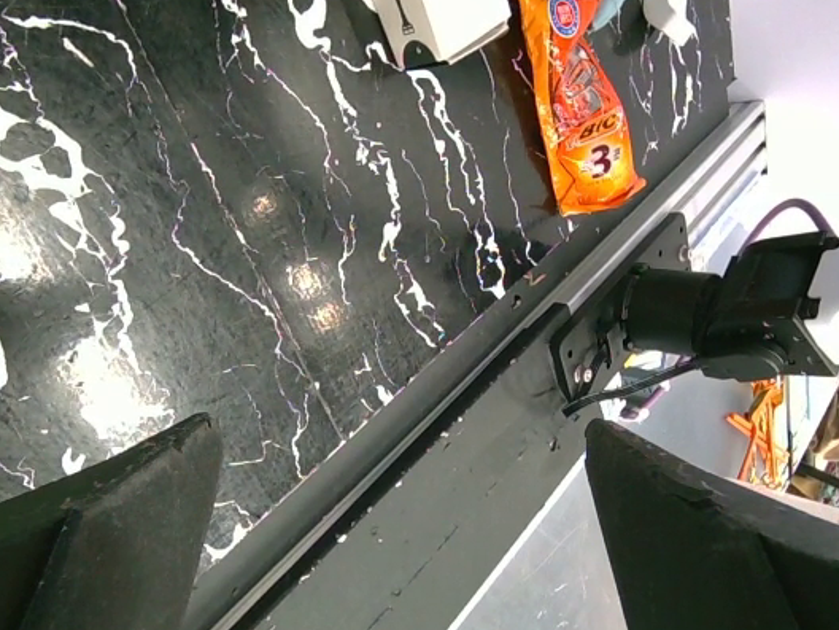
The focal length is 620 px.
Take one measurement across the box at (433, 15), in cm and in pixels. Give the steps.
Physical span ≈ 6.4 cm
Edges: (378, 15), (509, 15)
Apparent span = 509 - 378 = 131 px
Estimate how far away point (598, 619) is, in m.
0.545
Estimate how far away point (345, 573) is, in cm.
32.9
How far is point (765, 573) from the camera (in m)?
0.077
